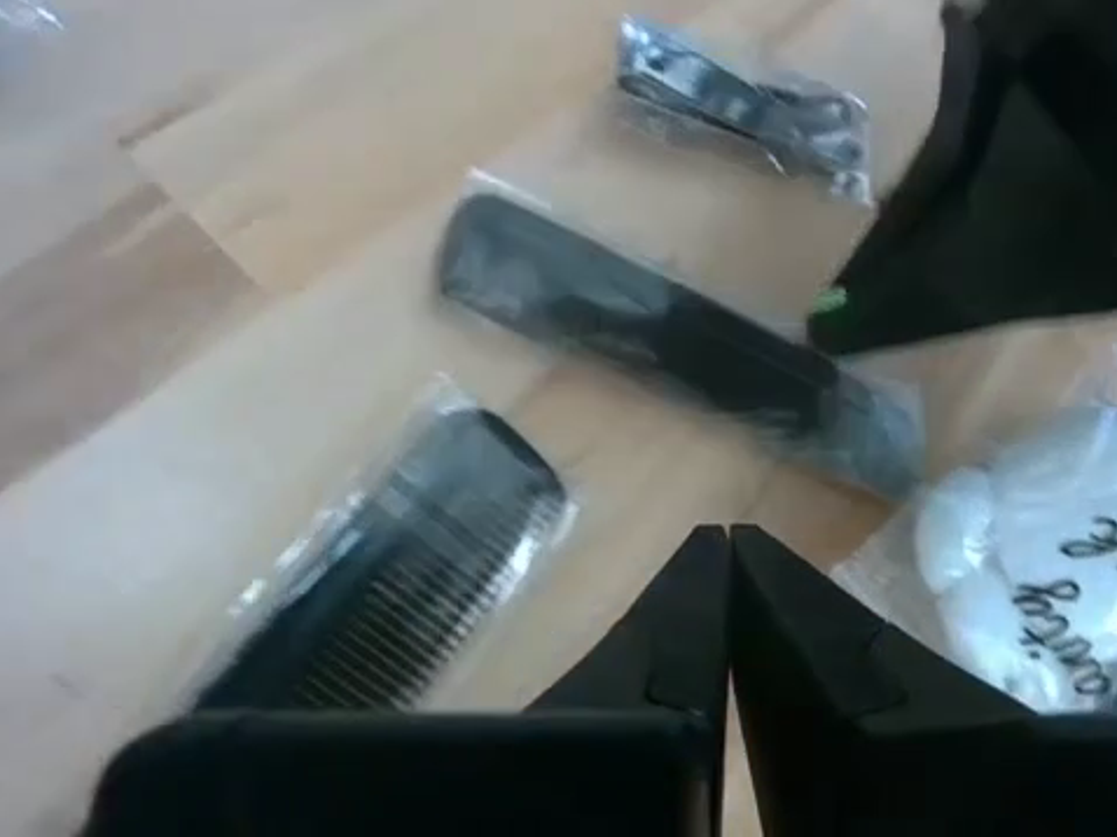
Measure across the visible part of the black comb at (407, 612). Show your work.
True size ≈ 3.1 cm
Opposite edges: (325, 543), (453, 651)
Apparent size = √((453 − 325)² + (651 − 543)²) = 167 px
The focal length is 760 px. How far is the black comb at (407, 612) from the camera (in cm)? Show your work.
Distance = focal length × true size / apparent size = 760 × 3.1 / 167 = 14.1 cm
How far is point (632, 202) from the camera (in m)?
0.183
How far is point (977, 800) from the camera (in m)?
0.041
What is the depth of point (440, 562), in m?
0.143
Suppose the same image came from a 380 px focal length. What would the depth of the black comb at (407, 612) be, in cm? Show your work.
Distance = focal length × true size / apparent size = 380 × 3.1 / 167 = 7.1 cm
